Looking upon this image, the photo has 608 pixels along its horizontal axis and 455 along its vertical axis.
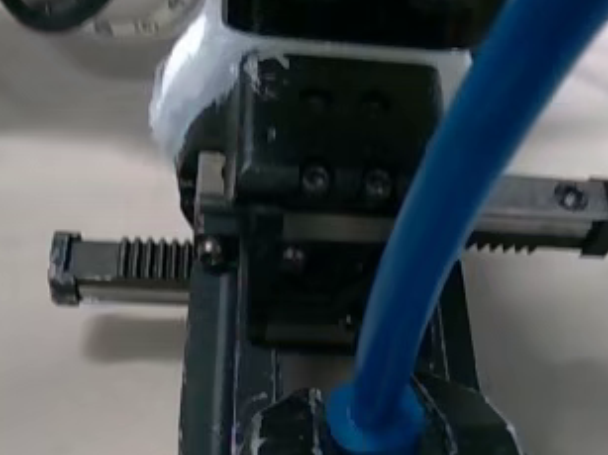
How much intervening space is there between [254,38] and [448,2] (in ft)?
0.107

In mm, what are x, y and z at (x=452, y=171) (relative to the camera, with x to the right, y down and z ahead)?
(12, -4, 63)

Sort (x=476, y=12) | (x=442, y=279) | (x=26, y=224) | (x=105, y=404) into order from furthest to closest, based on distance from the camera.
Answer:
1. (x=26, y=224)
2. (x=105, y=404)
3. (x=476, y=12)
4. (x=442, y=279)

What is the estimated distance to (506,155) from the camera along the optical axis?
6.2cm

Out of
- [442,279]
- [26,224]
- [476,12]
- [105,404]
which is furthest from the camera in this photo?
[26,224]

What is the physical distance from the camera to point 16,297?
16.3cm

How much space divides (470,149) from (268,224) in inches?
2.36

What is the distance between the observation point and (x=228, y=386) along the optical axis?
117mm

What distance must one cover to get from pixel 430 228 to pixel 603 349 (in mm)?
116

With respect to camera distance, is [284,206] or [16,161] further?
[16,161]

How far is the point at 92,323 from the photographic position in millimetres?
159

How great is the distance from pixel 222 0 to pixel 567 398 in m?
0.100

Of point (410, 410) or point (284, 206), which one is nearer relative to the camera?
point (410, 410)

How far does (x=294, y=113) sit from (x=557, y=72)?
6.4 cm

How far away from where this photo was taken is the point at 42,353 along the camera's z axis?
153 mm

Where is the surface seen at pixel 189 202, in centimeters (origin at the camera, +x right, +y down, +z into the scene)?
(-2.1, -0.4, 14.3)

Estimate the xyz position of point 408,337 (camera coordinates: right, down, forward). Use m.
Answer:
(0.010, 0.010, 0.072)

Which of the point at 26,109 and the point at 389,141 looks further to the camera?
the point at 26,109

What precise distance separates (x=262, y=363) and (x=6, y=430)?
54 millimetres

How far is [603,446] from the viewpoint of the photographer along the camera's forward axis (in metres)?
0.147

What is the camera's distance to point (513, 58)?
5.9 cm

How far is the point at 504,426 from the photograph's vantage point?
7.7 centimetres

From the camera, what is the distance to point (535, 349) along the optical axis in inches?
6.38
